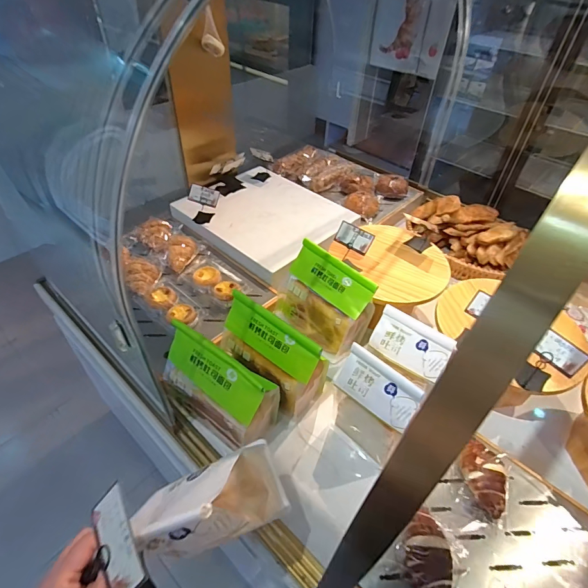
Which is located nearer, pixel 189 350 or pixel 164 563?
pixel 189 350

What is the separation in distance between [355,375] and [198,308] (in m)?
0.398

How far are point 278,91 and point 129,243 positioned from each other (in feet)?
6.440

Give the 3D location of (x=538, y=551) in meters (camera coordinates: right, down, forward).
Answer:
(0.368, 0.387, 0.563)

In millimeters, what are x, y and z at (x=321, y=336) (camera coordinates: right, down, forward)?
(63, 95, 846)

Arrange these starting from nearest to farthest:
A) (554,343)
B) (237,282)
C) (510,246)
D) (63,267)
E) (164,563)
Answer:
(554,343)
(237,282)
(510,246)
(164,563)
(63,267)

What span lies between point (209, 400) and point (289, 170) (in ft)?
3.128

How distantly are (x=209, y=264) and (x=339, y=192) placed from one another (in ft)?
1.824

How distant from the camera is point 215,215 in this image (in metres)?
1.087

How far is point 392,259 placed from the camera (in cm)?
89.5

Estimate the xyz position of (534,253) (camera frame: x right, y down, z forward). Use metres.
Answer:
(0.119, -0.020, 0.185)

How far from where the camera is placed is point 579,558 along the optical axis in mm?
550

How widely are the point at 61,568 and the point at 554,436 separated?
82.0 centimetres

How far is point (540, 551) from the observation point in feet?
1.846

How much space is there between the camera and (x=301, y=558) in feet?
1.885

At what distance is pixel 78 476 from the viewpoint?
4.190ft

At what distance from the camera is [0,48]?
162.1cm

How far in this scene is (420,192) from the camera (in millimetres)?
1318

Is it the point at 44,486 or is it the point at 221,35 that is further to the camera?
the point at 44,486

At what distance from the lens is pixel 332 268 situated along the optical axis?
2.676 feet

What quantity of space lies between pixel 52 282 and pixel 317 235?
178.2 centimetres

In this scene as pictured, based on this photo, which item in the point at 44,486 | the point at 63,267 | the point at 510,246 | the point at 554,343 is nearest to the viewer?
the point at 554,343

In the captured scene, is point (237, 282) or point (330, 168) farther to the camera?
point (330, 168)
